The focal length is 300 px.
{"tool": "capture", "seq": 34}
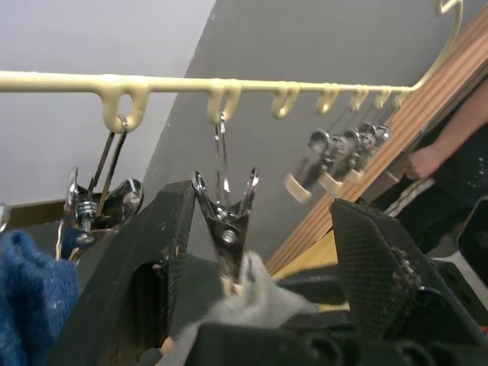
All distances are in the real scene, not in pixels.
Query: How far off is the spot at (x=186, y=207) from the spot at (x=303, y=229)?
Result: 54.5 centimeters
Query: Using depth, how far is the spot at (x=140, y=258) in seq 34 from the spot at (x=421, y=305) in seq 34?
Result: 6.1 centimeters
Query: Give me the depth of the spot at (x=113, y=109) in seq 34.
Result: 10.9 centimeters
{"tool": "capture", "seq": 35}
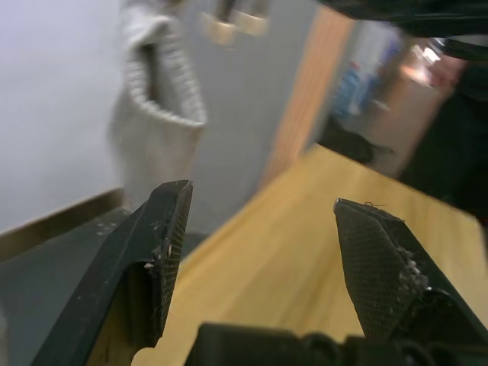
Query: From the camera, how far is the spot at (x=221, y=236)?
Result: 34.5 centimeters
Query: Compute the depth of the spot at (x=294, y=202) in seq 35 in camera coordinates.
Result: 41.8 centimeters
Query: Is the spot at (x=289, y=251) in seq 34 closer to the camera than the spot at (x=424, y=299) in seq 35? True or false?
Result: false
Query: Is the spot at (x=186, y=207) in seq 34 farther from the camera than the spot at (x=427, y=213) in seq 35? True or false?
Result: false
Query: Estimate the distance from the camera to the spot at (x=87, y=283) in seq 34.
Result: 6.2 centimeters
